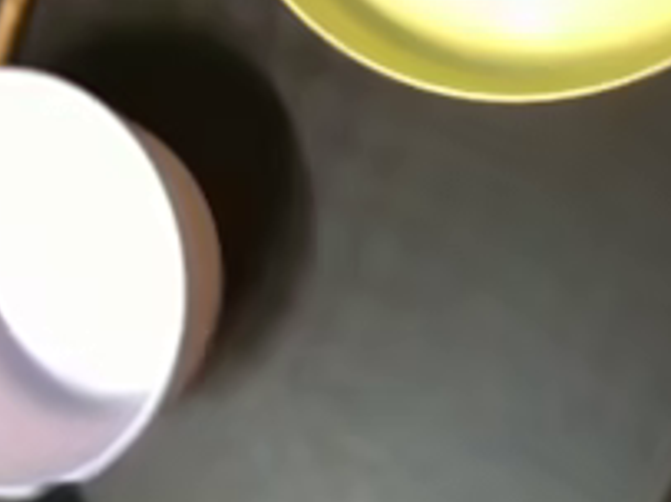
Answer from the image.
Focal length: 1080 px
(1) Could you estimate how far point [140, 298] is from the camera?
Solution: approx. 0.343 metres
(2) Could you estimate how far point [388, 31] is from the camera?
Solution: approx. 0.301 metres
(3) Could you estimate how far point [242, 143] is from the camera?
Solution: approx. 0.331 metres
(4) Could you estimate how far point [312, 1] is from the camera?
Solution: approx. 0.303 metres
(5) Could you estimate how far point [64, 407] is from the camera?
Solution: approx. 0.348 metres
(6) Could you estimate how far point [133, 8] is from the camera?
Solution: approx. 0.342 metres
